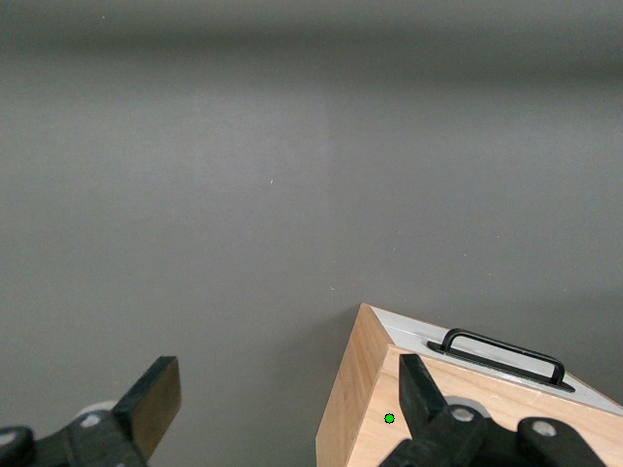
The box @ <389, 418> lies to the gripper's right.
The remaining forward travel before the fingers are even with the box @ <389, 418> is 10 inches.
